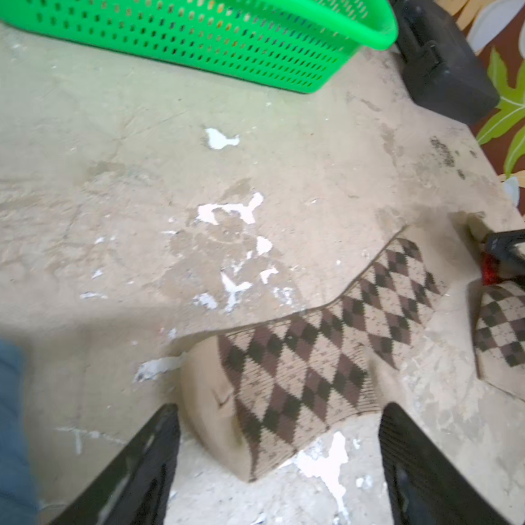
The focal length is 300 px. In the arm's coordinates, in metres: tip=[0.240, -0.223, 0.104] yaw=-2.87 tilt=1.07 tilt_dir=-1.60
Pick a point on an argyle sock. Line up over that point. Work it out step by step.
Argyle sock: pixel (286, 376)
Going straight down, the gripper lands at: (209, 428)
Gap right in the image ≈ 0.051 m
Gap up in the image ≈ 0.028 m
Image right, in the arm's axes = (cos(yaw), sin(yaw)) = (cos(-2.87), sin(-2.87)) = (-0.963, -0.268)
Image up, in the arm's axes = (-sin(yaw), cos(yaw)) = (0.268, -0.963)
Move = gap right × image right + gap up × image up = 0.051 × (-0.963, -0.268) + 0.028 × (0.268, -0.963) = (-0.042, -0.041) m
New position = tip + move = (0.240, -0.223) + (-0.042, -0.041) = (0.198, -0.264) m
Length of the move = √((-0.042)² + (-0.041)²) = 0.059 m
Lined up before the move (within 0.02 m)? 0.059 ≥ 0.02, so no
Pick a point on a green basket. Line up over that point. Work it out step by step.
Green basket: pixel (277, 36)
Going straight down, the gripper lands at: (209, 428)
Gap right in the image ≈ 0.009 m
Gap up in the image ≈ 0.275 m
Image right, in the arm's axes = (cos(yaw), sin(yaw)) = (cos(-2.87), sin(-2.87)) = (-0.963, -0.268)
Image up, in the arm's axes = (-sin(yaw), cos(yaw)) = (0.268, -0.963)
Move = gap right × image right + gap up × image up = 0.009 × (-0.963, -0.268) + 0.275 × (0.268, -0.963) = (0.065, -0.267) m
New position = tip + move = (0.240, -0.223) + (0.065, -0.267) = (0.305, -0.490) m
Length of the move = √(0.065² + (-0.267)²) = 0.275 m
Lined up before the move (within 0.02 m)? 0.275 ≥ 0.02, so no
